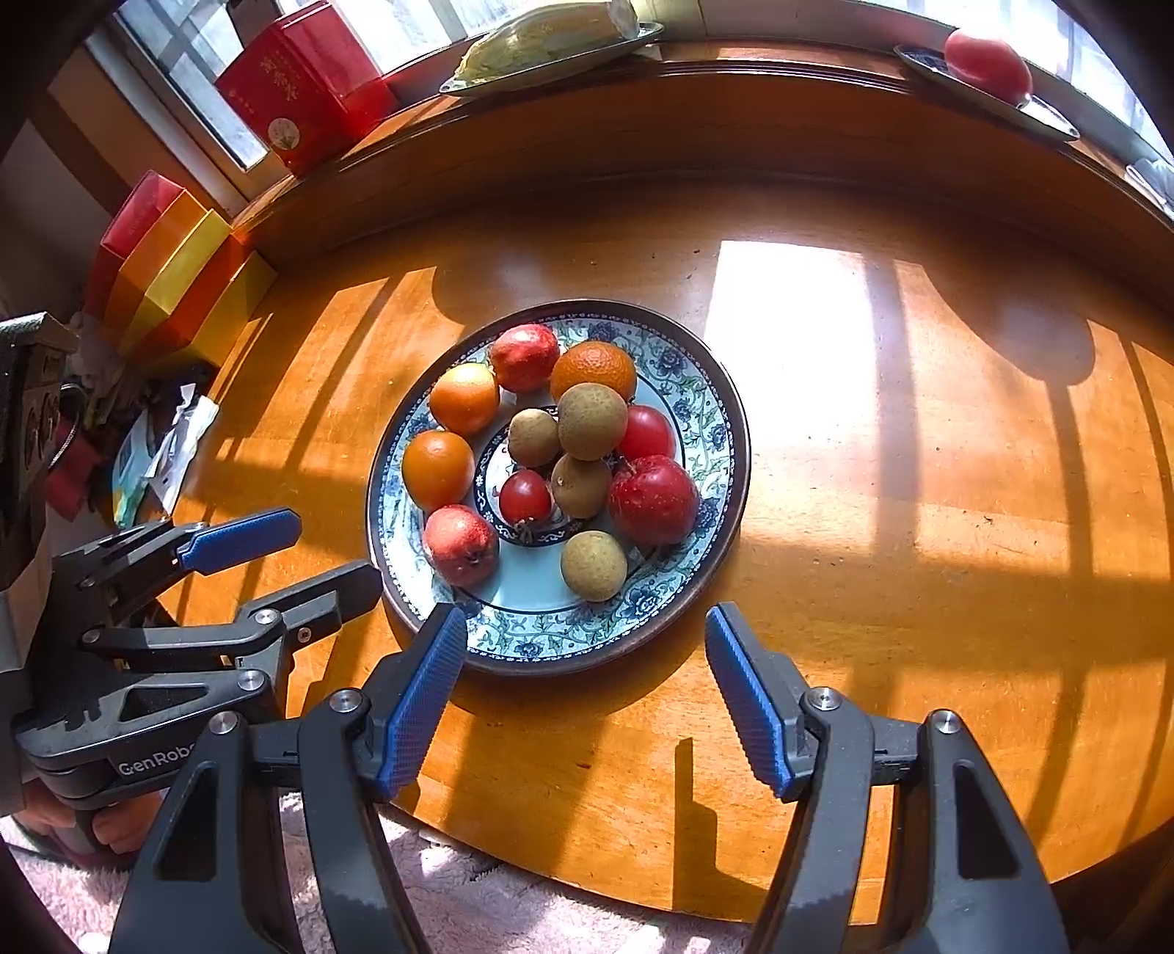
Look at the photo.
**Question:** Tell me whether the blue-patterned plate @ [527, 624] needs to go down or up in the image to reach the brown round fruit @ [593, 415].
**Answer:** Up

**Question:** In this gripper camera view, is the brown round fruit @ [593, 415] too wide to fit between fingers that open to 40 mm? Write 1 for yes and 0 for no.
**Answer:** 0

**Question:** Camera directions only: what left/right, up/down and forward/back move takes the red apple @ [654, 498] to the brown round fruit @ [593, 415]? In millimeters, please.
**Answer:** Left: 20 mm, up: 28 mm, forward: 6 mm

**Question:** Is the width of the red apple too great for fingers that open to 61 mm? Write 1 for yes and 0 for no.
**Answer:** 0

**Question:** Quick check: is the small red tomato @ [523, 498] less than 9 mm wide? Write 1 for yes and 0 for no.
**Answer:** 0

